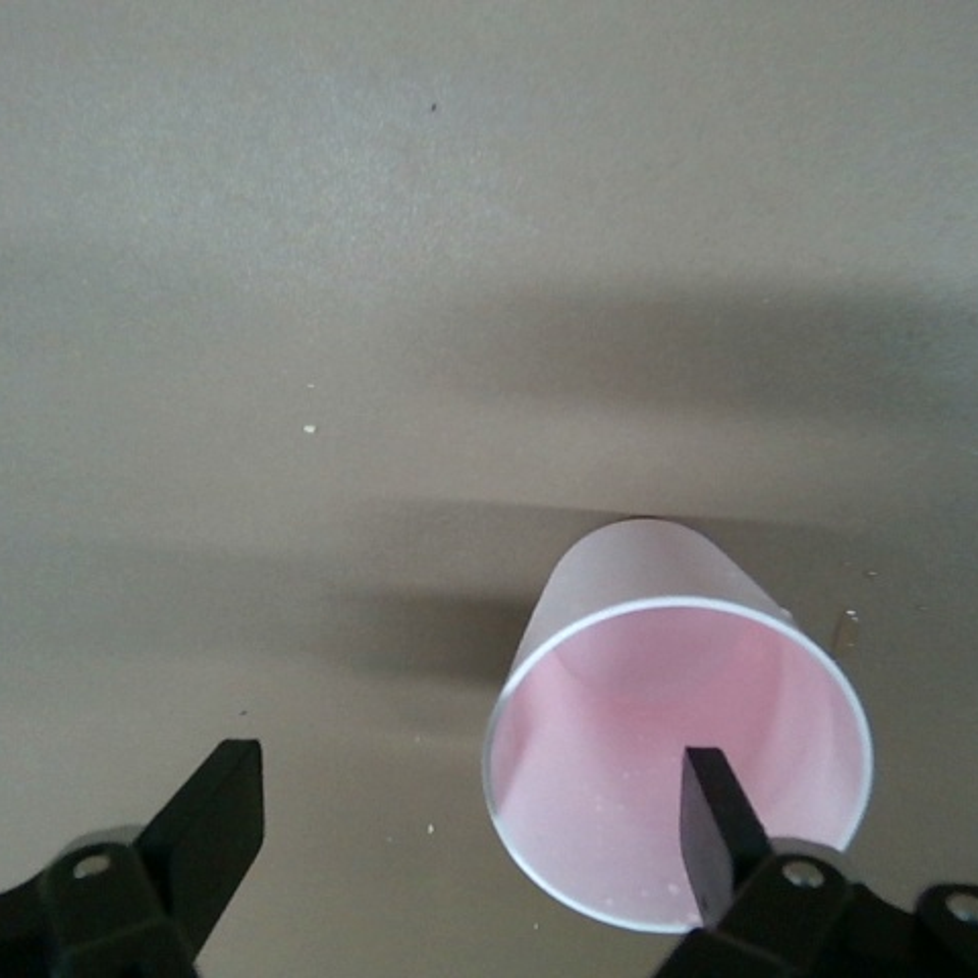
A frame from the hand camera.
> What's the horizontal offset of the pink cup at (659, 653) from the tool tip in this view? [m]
right: 0.051 m
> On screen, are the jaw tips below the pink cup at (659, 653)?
yes
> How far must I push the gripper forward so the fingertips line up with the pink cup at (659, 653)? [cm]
about 7.2 cm
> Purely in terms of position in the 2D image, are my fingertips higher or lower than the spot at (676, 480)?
lower
